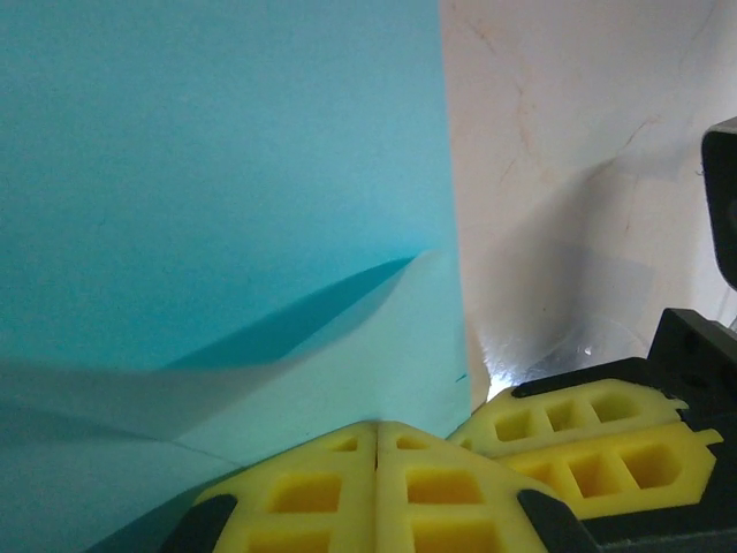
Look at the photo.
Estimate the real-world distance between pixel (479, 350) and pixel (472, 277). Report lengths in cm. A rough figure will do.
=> 2
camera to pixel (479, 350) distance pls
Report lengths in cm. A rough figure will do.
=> 11
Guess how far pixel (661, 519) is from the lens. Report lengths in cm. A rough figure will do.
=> 8
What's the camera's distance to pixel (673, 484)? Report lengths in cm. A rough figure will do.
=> 9
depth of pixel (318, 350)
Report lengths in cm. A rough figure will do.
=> 8
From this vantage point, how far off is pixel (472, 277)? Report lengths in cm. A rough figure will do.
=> 10
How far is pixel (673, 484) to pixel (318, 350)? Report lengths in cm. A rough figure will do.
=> 7
